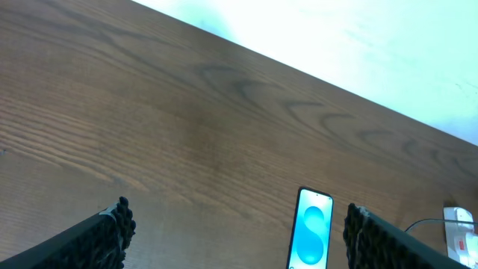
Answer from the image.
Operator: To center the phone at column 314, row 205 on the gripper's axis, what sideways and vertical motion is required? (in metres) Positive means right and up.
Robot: [0.143, -0.258]
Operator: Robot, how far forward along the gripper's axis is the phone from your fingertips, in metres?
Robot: 0.290
